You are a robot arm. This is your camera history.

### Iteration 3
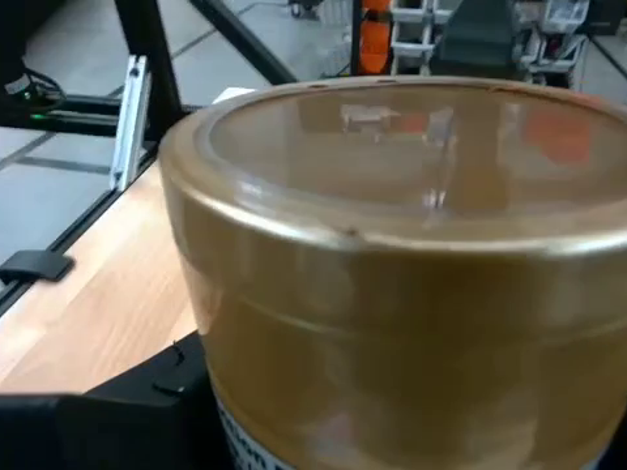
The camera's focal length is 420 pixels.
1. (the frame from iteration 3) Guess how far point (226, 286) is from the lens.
That's 53 mm.
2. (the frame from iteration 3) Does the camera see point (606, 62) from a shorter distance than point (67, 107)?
no

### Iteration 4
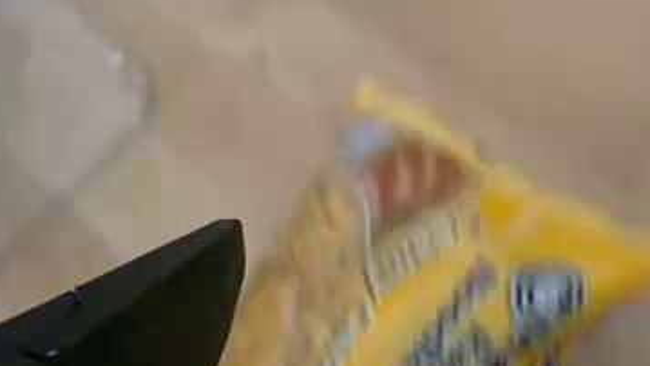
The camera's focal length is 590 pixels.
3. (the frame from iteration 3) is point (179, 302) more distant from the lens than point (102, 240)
no
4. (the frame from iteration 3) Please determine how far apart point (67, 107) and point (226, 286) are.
roughly 672 mm
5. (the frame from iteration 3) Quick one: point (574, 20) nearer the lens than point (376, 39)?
yes
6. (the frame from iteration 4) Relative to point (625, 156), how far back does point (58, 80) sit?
The gap is 79 mm.
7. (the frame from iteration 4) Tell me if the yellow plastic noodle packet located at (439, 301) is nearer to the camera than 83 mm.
no
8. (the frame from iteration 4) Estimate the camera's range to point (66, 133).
283 mm, roughly.
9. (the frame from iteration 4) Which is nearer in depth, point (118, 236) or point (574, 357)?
point (574, 357)
